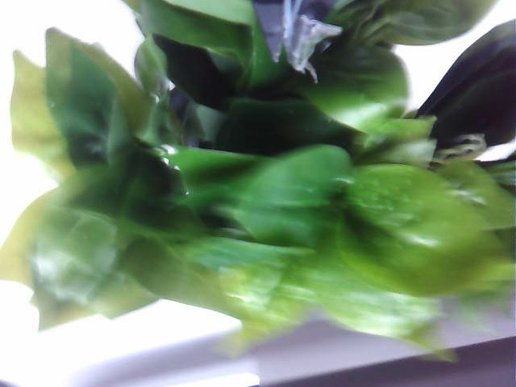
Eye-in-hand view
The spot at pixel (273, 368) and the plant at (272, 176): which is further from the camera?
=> The spot at pixel (273, 368) is farther.
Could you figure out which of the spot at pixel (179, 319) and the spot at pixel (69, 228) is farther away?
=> The spot at pixel (179, 319).
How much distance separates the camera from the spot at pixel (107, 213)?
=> The spot at pixel (107, 213) sits about 0.154 metres away.
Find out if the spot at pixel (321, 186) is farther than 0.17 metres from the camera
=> no
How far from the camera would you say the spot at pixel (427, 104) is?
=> Approximately 0.198 metres.
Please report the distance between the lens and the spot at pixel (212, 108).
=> Close to 0.150 metres.
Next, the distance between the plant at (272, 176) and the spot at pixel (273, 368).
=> 0.465 metres
